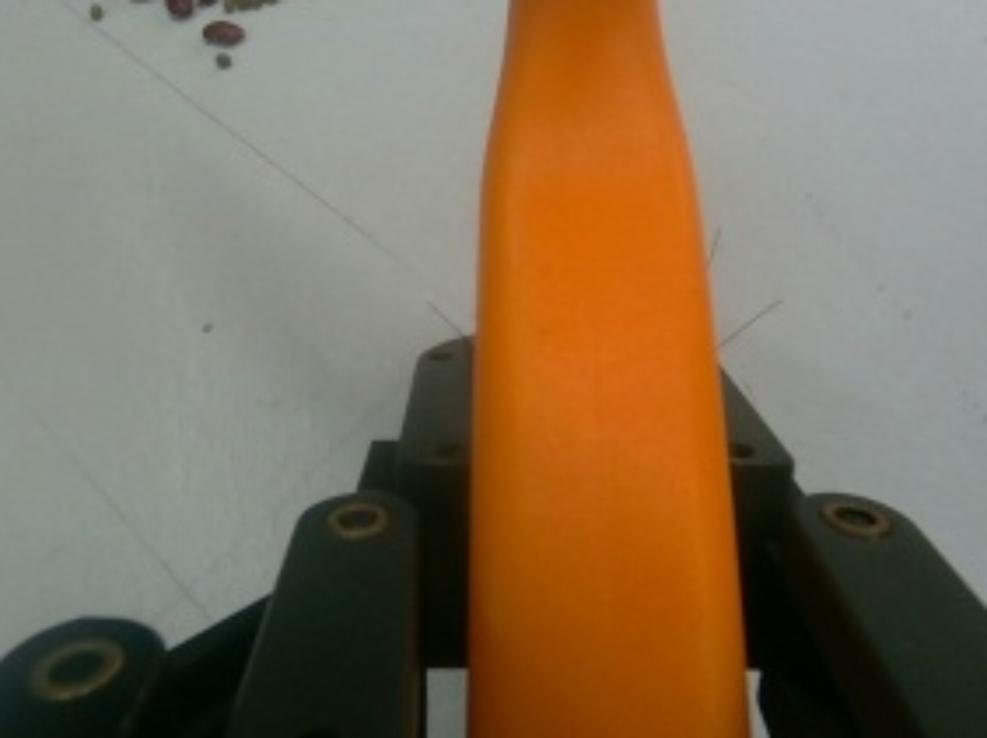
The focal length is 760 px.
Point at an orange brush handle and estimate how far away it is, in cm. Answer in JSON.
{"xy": [603, 627], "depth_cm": 6.4}
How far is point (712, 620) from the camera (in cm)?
6.5
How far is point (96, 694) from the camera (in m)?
0.055
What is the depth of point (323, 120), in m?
0.230
